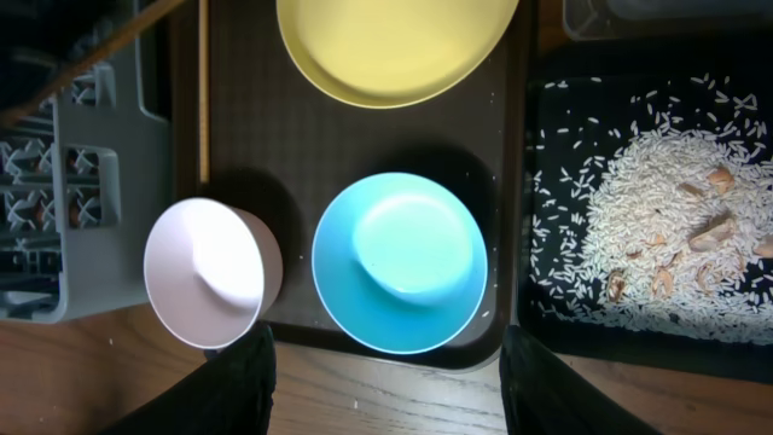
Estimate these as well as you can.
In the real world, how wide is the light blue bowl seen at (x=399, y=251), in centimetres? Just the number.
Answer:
12.3
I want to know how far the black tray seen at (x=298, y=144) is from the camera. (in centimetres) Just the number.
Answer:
32.8
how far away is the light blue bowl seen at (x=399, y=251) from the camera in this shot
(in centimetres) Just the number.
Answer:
30.0
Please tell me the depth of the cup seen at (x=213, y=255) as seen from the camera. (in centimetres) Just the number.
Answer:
35.8
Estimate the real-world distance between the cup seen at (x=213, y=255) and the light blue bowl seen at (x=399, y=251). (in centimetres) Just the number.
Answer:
17.8
